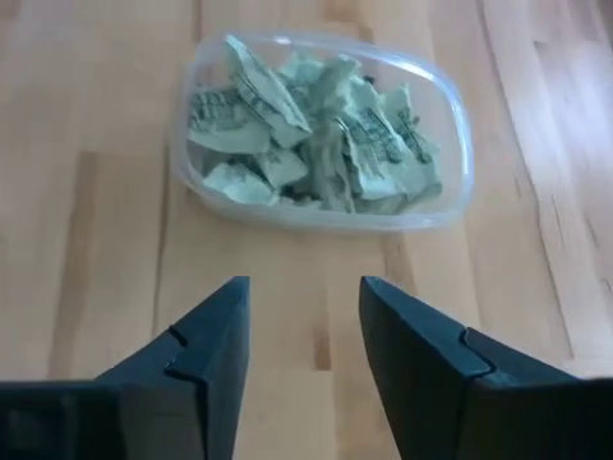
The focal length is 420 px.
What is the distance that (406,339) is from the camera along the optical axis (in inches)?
3.27

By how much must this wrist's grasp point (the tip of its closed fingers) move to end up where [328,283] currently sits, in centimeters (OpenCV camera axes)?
(0.9, 1.0, 11.3)

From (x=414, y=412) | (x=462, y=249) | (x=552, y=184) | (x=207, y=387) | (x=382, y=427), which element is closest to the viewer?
(x=207, y=387)

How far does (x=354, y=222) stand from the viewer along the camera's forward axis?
18.6 centimetres

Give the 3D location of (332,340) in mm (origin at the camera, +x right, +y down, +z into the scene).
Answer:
(13, 56, 213)

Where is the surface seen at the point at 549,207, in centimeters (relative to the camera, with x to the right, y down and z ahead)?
(15.5, -1.4, 27.8)

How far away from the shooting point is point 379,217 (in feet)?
0.618

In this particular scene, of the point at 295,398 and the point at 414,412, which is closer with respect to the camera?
the point at 414,412

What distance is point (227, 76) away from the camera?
0.205 meters

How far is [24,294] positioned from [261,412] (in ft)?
0.399

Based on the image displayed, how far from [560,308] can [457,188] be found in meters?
0.109

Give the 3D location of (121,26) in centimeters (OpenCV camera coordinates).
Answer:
(-11.0, -12.1, 23.9)

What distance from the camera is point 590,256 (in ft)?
0.898

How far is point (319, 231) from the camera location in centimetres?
23.0

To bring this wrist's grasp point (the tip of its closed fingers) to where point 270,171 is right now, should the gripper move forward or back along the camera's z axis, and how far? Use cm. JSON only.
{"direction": "forward", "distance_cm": 7.8}

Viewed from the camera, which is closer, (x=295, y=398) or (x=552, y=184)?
(x=295, y=398)

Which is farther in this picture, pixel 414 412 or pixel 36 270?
pixel 36 270

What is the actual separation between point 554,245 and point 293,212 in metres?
0.185

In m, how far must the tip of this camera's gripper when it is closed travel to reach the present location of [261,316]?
0.104

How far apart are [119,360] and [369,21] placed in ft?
0.867

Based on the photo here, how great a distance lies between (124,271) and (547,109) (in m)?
0.301

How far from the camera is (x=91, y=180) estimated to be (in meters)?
0.205

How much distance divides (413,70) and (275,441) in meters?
0.200

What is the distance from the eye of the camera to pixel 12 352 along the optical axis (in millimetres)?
172

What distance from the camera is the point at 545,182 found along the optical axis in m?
0.285

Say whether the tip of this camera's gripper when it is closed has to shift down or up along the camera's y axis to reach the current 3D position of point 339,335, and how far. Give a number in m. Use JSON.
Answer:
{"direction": "down", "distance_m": 0.036}

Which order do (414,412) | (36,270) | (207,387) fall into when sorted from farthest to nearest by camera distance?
(36,270) → (414,412) → (207,387)
